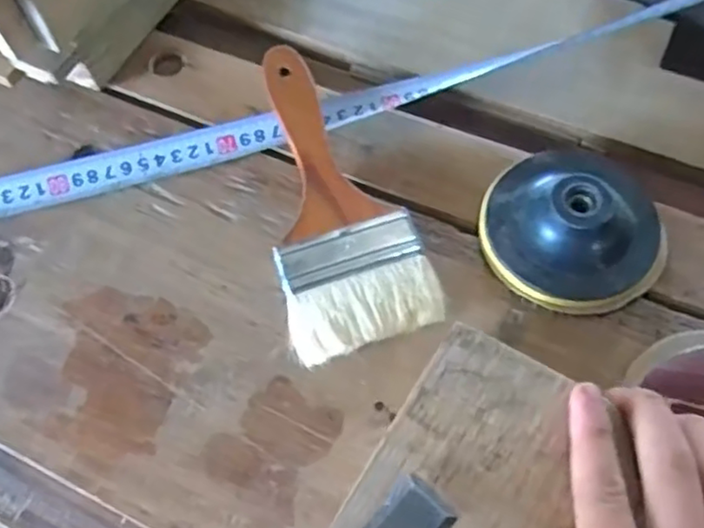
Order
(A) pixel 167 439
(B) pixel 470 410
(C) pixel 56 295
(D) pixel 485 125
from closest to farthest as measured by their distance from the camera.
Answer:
(B) pixel 470 410 < (A) pixel 167 439 < (C) pixel 56 295 < (D) pixel 485 125

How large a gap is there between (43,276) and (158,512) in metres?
0.15

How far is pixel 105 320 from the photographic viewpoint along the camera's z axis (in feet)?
1.13

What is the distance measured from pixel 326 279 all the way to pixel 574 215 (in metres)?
0.13

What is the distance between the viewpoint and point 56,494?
0.32 metres

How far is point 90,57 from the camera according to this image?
39.3 centimetres

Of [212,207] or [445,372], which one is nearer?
[445,372]

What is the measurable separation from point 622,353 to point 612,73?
6.87 inches

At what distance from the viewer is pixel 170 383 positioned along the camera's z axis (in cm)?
32.7

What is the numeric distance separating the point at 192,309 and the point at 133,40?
0.631ft

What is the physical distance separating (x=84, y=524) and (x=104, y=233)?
154mm

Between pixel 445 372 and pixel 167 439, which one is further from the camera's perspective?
pixel 167 439

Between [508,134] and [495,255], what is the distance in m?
0.10

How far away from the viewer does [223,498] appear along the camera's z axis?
30.3 centimetres

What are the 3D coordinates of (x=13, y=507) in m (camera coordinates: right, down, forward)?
(-0.166, 0.119, 0.322)

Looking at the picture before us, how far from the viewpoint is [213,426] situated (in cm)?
31.8

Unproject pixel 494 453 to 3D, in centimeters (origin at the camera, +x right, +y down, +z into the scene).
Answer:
(5.7, 7.6, 26.4)

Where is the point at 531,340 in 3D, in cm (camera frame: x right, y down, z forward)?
(8.9, 3.8, 32.8)

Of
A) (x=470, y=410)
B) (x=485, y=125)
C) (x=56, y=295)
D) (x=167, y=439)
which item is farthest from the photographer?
(x=485, y=125)

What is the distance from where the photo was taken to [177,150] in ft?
1.26

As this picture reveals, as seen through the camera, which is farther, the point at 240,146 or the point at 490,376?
the point at 240,146

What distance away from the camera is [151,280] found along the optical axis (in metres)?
0.36

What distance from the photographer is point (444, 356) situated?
0.931ft
